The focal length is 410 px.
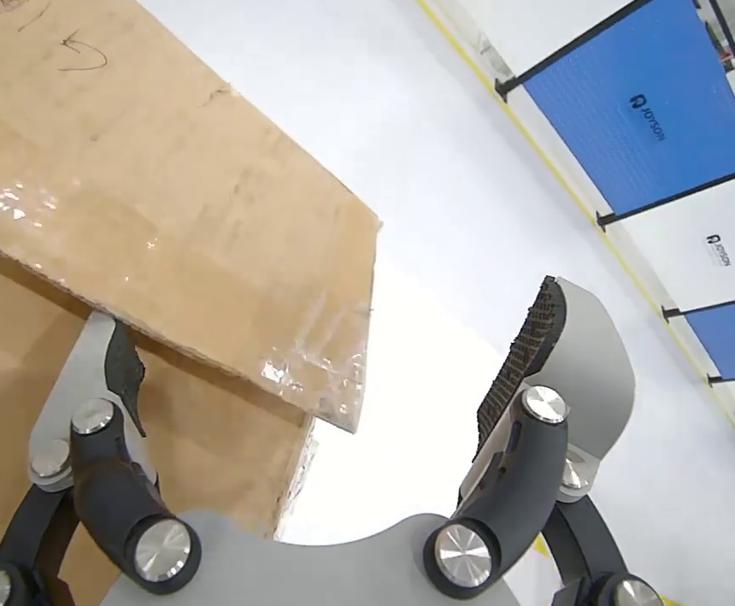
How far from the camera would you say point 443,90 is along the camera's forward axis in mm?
2076

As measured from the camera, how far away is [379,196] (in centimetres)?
149.7

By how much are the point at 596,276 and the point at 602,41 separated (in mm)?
1447

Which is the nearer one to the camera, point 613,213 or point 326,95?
point 326,95

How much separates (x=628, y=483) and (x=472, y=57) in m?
2.579

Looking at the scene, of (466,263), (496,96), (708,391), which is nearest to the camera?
(466,263)

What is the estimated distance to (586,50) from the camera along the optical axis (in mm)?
2394

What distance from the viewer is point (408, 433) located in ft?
4.246

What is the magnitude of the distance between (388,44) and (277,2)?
2.044 feet

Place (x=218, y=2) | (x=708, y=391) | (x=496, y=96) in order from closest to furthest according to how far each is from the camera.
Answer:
(x=218, y=2) → (x=496, y=96) → (x=708, y=391)

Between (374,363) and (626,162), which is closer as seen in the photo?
(374,363)

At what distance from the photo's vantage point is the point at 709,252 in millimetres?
3280

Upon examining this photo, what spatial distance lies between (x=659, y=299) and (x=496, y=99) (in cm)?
234.8

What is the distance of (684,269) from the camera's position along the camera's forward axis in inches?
136.78

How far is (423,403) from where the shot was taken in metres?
1.374

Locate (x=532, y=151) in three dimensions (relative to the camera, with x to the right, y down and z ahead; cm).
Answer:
(105.1, -98.2, 265.6)

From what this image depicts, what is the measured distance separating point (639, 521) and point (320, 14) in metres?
2.874

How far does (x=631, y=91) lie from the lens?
2.516 meters

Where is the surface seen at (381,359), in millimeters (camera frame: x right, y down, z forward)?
(27, 174, 1298)

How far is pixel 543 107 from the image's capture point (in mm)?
2744

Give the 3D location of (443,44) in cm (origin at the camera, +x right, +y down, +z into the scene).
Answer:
(42.7, -148.4, 224.9)

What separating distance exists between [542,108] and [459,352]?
2101 millimetres
